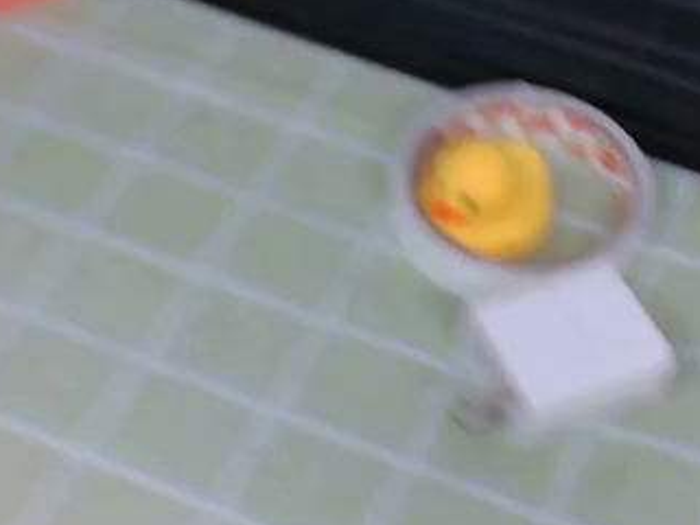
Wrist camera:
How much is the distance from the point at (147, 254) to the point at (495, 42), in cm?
around 15.5 cm

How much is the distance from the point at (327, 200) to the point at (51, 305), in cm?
around 10.5 cm

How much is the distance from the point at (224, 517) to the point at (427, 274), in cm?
around 11.5 cm

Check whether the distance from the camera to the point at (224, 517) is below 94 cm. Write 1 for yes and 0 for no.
1

